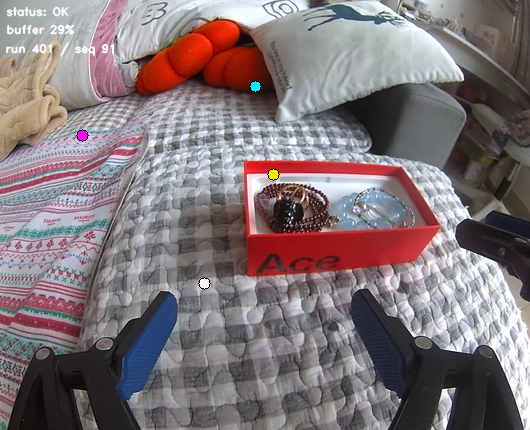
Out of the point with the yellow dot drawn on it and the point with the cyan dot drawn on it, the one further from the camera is the point with the cyan dot drawn on it.
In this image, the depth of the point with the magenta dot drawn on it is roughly 17 inches.
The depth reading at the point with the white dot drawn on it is 8 inches.
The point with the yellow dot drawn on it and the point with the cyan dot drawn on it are 17 inches apart.
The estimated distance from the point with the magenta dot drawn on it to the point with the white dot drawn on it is 21 inches.
